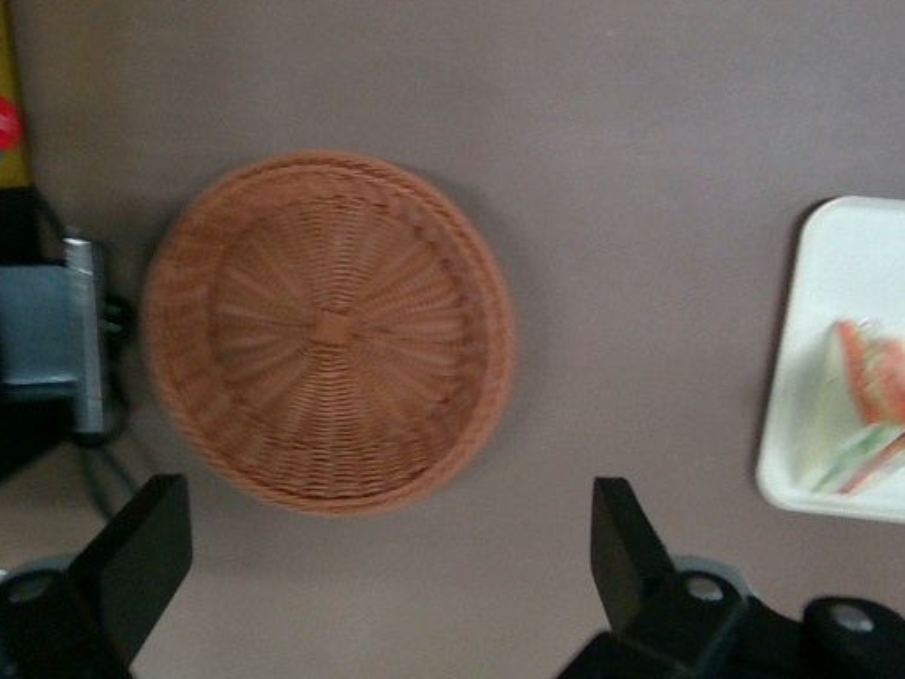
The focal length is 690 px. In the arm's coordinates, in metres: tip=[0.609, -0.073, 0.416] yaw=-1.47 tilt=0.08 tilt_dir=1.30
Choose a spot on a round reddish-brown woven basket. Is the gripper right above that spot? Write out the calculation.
Round reddish-brown woven basket: pixel (327, 318)
Spot straight below the gripper: (466, 269)
Error right in the picture: about -0.117 m
Error up in the picture: about -0.045 m
Picture right, in the arm's axes = (cos(yaw), sin(yaw)) = (cos(-1.47), sin(-1.47)) = (0.101, -0.995)
Picture up, in the arm's axes = (-sin(yaw), cos(yaw)) = (0.995, 0.101)
Move = error right * picture right + error up * picture up = -0.117 * (0.101, -0.995) + (-0.045) * (0.995, 0.101) = (-0.057, 0.112) m
New position = tip + move = (0.609, -0.073) + (-0.057, 0.112) = (0.552, 0.039) m
Distance to move = sqrt((-0.057)^2 + 0.112^2) = 0.126 m
Lined up (within 0.02 m)? 0.126 >= 0.02, so no
